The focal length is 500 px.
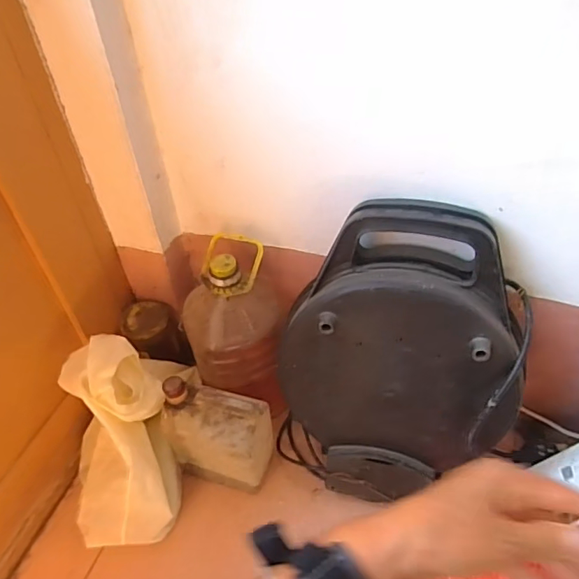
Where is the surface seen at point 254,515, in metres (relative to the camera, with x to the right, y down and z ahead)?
(-0.057, 0.374, 0.819)

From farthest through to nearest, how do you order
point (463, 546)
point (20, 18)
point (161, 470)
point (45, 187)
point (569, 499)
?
point (161, 470) > point (45, 187) > point (20, 18) > point (569, 499) > point (463, 546)

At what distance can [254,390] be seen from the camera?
83.7 centimetres

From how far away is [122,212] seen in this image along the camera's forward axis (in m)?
0.794

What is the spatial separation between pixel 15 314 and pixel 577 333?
2.664ft

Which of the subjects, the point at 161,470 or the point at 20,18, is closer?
the point at 20,18

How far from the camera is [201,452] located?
2.510ft

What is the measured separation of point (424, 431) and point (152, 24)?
655 mm

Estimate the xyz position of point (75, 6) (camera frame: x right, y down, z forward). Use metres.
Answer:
(-0.260, -0.343, 0.601)

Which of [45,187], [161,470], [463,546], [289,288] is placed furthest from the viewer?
[289,288]

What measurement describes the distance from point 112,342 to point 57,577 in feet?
1.265

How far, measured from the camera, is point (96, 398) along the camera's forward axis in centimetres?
69.0

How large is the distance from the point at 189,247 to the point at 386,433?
45.1cm

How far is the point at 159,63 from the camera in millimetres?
636

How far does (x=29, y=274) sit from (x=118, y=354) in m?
0.165

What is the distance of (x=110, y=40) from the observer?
23.12 inches

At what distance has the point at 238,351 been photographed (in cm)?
78.7

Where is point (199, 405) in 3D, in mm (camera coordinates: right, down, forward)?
(-128, 166, 707)

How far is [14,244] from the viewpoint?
65.1 centimetres

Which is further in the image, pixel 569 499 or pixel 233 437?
pixel 233 437

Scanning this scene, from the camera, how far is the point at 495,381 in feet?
2.166

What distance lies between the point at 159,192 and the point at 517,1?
612 millimetres

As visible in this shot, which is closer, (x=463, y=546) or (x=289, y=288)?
(x=463, y=546)
